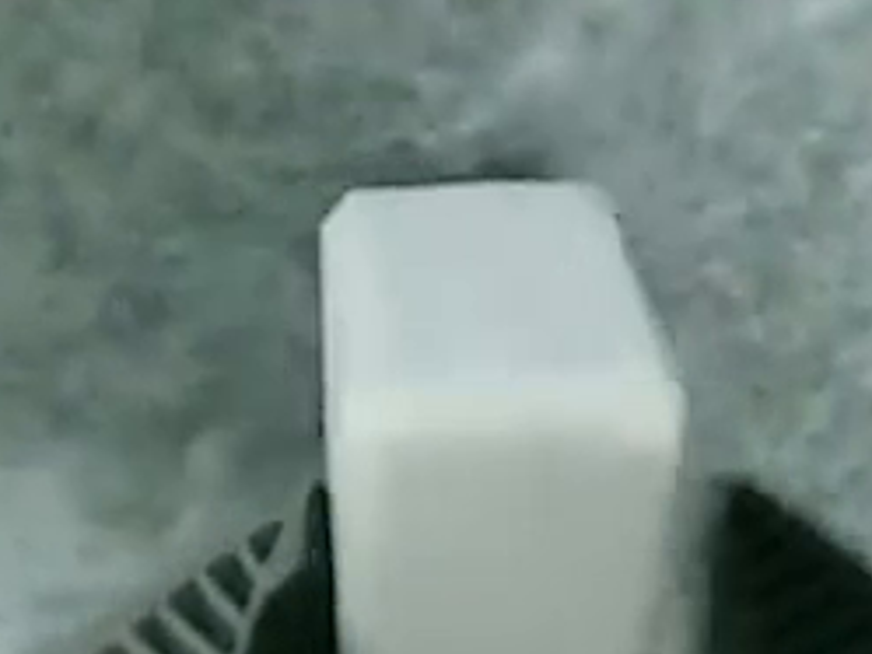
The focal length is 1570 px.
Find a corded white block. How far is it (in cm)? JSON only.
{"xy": [495, 365], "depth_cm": 9.6}
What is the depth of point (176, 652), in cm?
10.3
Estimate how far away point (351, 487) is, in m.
0.099
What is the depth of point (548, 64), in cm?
11.3
